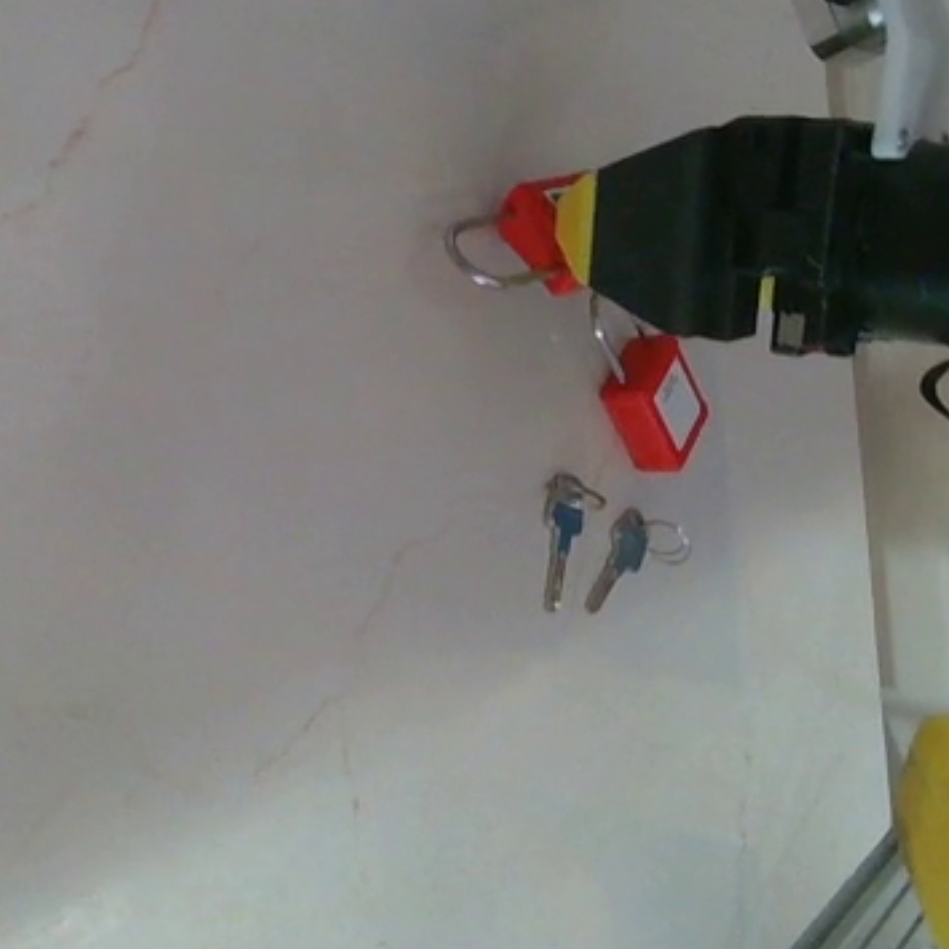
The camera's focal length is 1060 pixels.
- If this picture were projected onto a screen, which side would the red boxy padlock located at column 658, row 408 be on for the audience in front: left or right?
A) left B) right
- B
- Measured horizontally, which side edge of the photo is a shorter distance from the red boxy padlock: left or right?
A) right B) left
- A
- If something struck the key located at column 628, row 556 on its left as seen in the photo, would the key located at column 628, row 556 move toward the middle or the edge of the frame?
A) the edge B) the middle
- A
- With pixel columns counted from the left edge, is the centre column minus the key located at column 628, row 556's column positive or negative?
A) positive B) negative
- B
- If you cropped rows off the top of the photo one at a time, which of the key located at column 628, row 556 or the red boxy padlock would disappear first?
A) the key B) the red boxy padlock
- B
